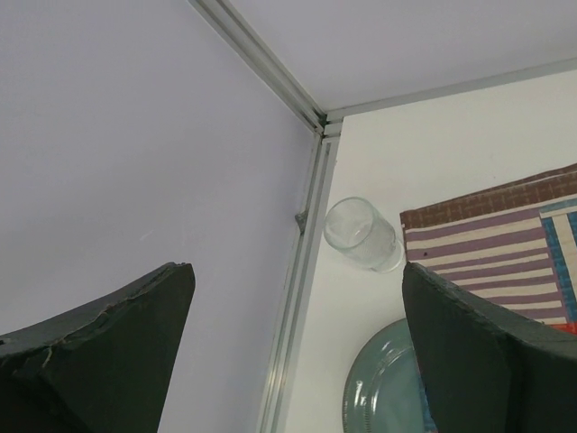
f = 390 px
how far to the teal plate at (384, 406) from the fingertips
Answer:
38.1 centimeters, roughly.
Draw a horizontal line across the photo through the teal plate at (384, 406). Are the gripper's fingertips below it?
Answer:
No.
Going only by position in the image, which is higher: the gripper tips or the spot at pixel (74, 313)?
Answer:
The gripper tips are higher in the image.
